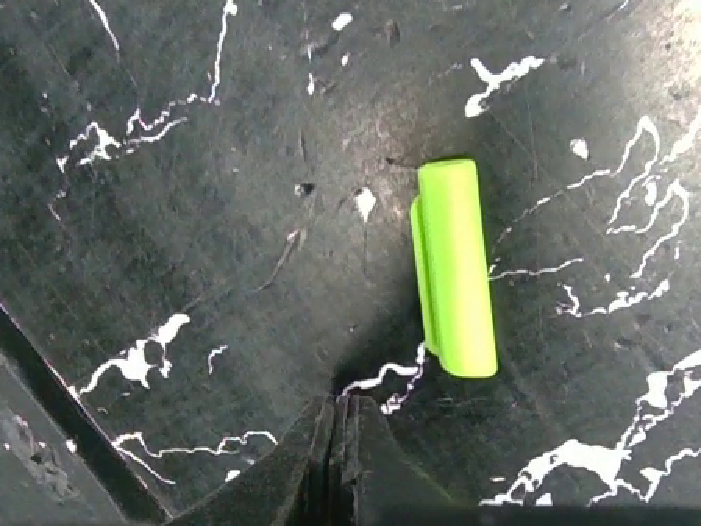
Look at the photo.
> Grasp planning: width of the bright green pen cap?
0.015m
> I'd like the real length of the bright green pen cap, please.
0.042m
